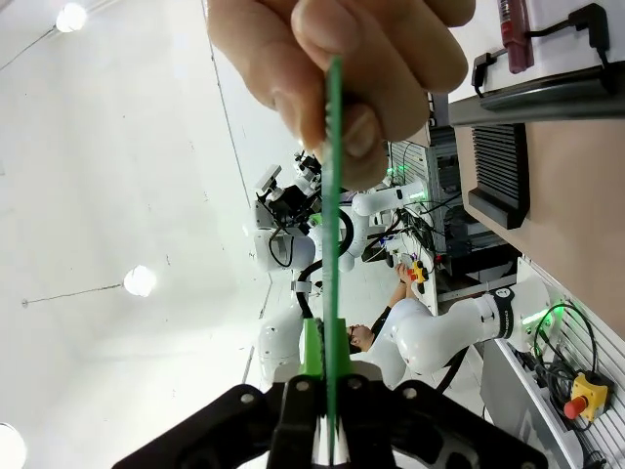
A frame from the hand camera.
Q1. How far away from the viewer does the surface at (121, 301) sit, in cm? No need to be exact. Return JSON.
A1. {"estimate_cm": 472}

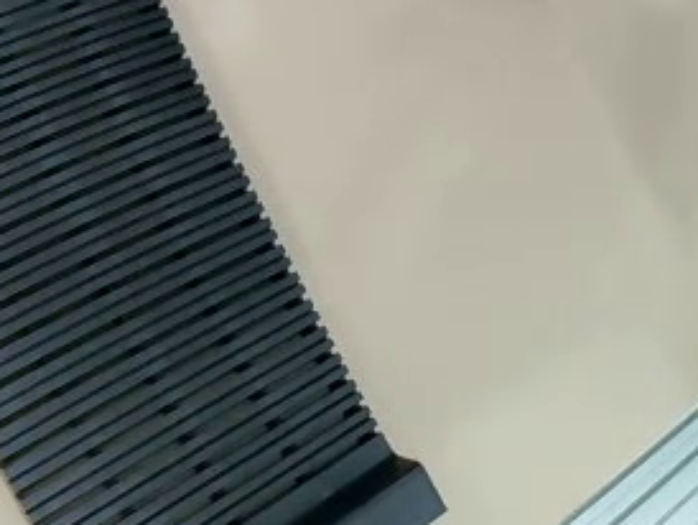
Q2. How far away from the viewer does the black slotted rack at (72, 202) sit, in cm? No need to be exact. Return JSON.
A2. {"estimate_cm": 44}

